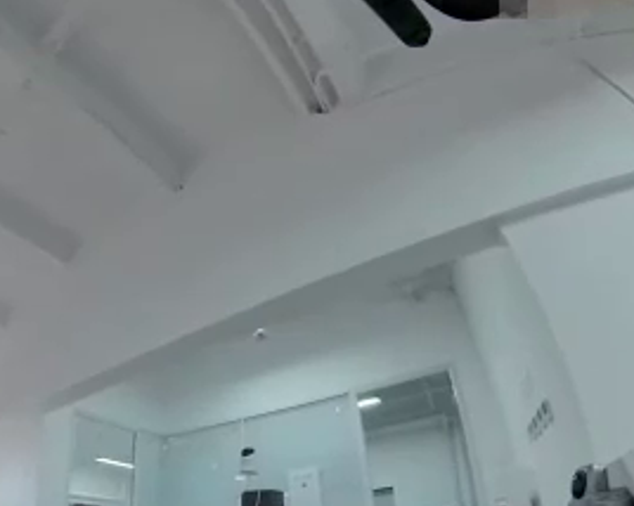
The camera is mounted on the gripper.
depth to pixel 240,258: 2.07m.
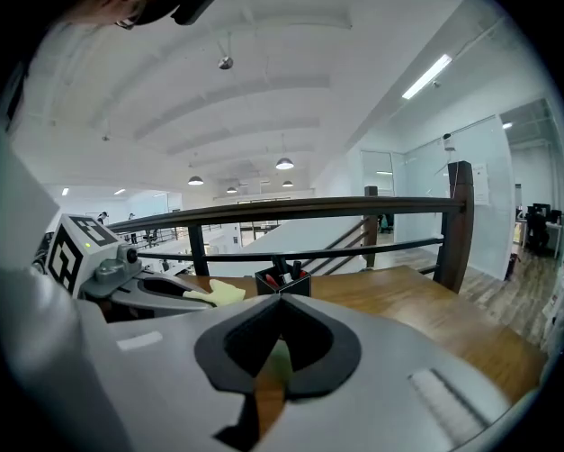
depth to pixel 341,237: 2.09m.
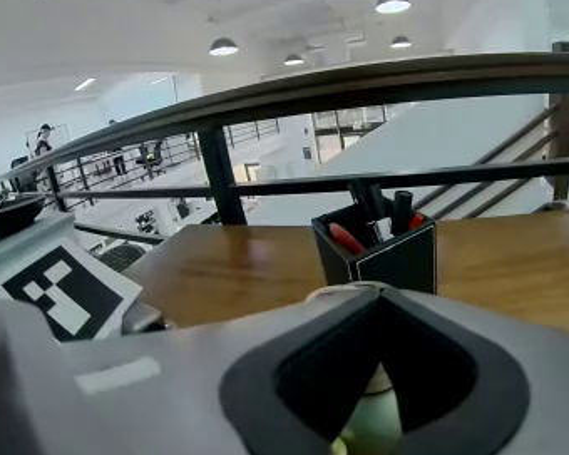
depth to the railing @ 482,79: 0.29m.
